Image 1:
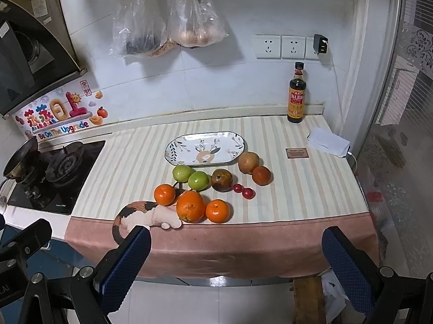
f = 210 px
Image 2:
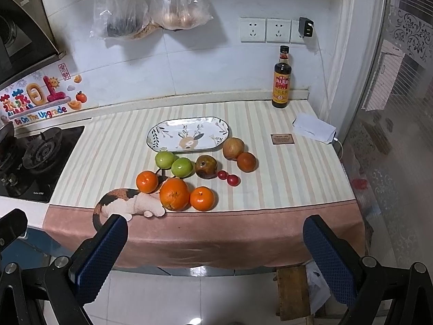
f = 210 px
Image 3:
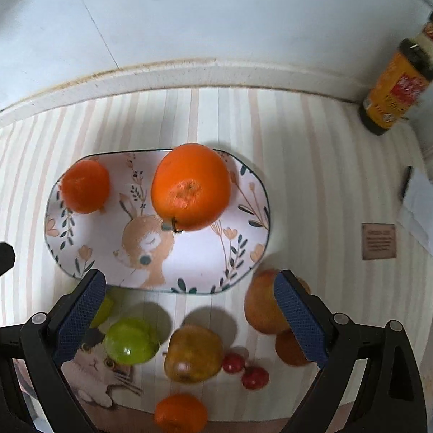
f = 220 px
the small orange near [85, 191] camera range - 22.5 centimeters.
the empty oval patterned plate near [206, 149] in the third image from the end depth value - 71.9 centimeters.
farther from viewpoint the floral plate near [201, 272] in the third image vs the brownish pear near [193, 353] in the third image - The floral plate.
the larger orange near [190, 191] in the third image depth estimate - 18.2 centimeters.
